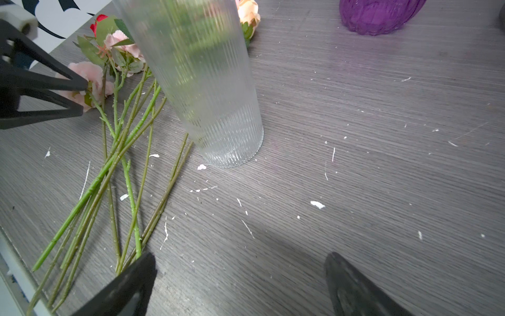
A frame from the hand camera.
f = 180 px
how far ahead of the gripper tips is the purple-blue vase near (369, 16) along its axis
24.3cm

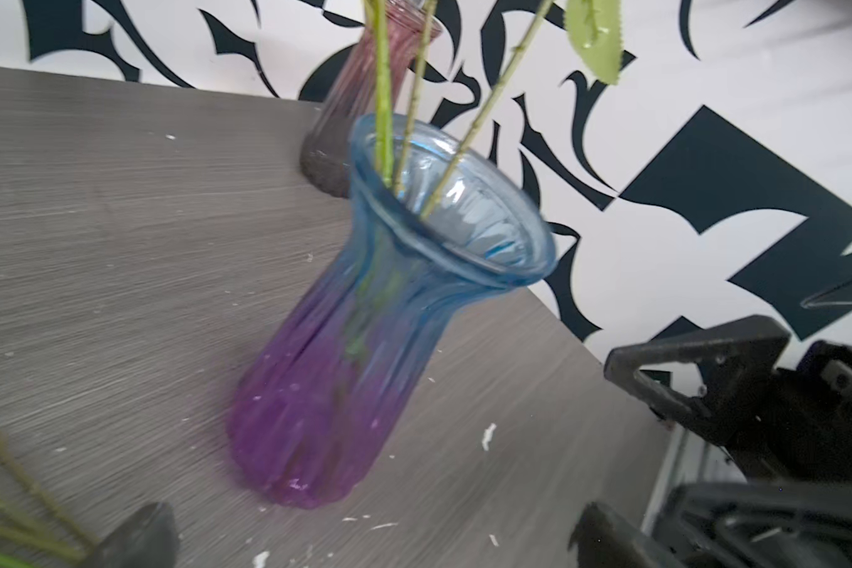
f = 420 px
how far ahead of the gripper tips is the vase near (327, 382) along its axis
11.2cm

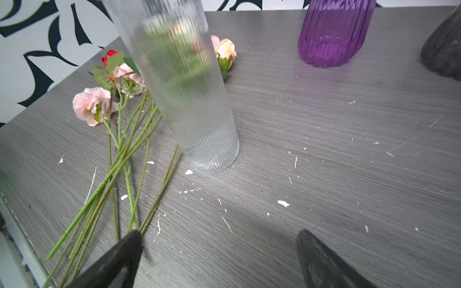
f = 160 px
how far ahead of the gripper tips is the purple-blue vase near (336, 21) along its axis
24.3cm

